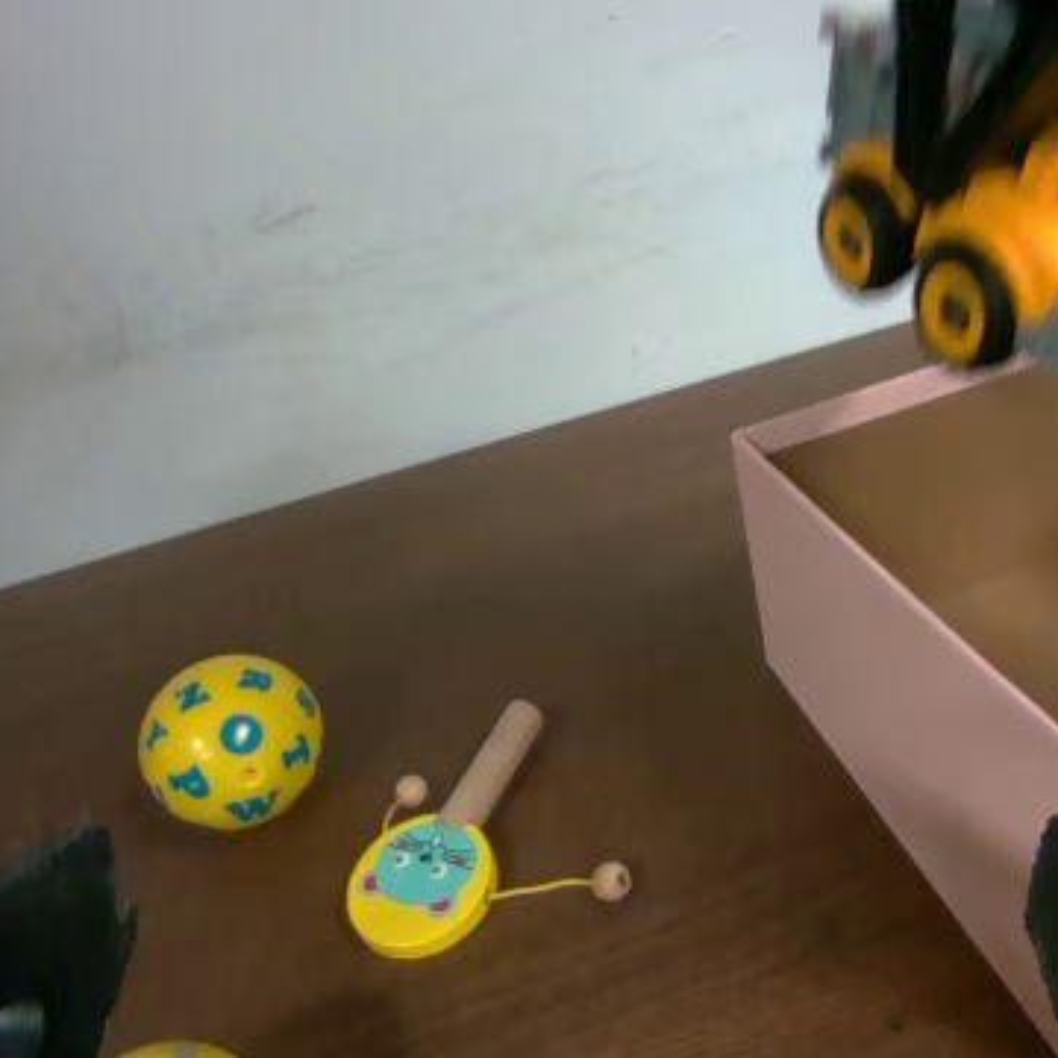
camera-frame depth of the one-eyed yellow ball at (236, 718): 13 inches
